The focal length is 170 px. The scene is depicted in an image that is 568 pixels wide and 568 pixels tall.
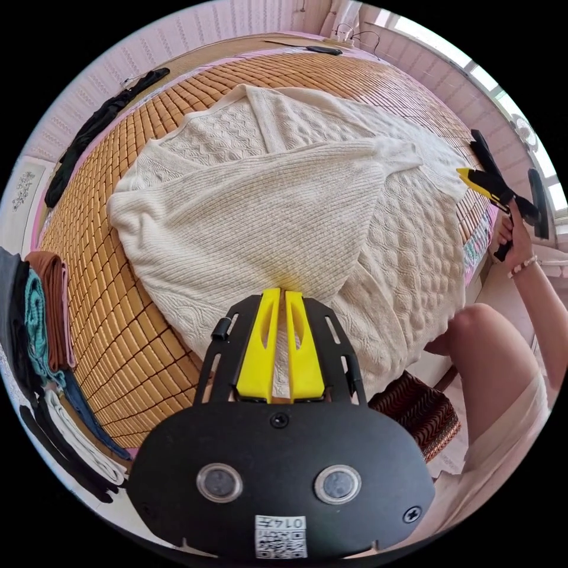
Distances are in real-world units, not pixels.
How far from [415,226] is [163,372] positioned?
16.07 inches

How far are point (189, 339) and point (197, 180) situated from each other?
0.197 meters

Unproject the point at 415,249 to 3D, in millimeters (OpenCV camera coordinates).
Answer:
(176, -55, 185)

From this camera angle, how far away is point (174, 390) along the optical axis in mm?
176

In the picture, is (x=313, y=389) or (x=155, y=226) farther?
(x=155, y=226)

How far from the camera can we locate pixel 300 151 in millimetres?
181

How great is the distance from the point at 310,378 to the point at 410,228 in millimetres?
236

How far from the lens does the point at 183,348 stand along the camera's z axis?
17.7 cm

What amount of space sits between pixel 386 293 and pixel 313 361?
15.5cm

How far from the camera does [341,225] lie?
166mm

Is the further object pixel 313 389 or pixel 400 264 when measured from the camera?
pixel 400 264

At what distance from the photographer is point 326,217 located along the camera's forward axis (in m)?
0.167

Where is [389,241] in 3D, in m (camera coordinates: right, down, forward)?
(0.132, -0.063, 0.188)

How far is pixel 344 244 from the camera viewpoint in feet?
0.538

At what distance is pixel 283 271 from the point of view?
16.7cm

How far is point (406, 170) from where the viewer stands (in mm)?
183

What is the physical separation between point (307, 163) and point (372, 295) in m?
0.178

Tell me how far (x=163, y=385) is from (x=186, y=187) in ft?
0.904

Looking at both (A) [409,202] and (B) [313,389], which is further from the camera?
(A) [409,202]

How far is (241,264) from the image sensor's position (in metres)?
0.167

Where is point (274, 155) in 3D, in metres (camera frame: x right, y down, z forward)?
(-0.017, -0.180, 0.182)
